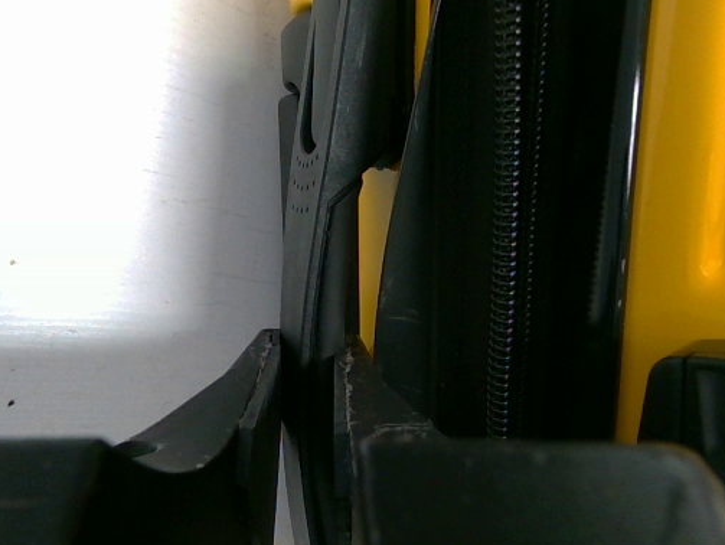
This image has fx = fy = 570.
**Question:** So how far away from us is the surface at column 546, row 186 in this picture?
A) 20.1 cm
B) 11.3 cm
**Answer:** B

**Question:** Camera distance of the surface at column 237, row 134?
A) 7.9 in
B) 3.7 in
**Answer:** A

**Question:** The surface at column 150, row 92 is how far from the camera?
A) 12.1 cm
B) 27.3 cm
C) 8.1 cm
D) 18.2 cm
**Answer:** D

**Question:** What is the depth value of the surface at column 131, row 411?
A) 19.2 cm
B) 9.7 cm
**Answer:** A

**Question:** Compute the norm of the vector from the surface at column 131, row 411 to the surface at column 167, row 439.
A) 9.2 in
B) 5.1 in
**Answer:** B

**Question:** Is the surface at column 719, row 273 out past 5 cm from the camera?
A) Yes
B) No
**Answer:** A

